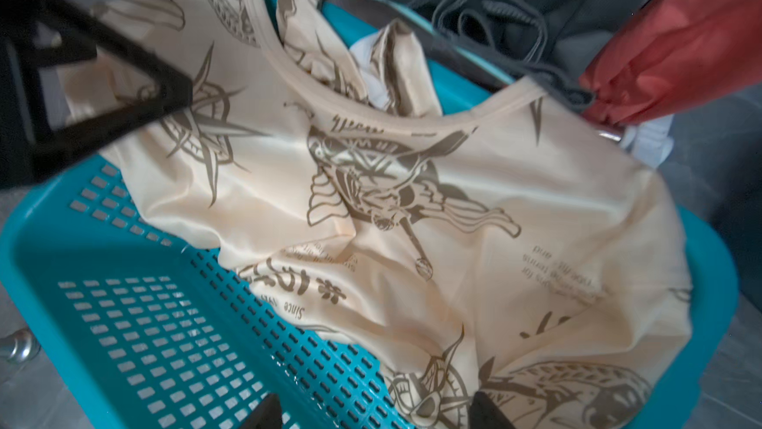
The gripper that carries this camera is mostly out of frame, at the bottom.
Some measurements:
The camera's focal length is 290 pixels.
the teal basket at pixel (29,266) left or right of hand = left
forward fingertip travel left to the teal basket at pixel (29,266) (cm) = 10
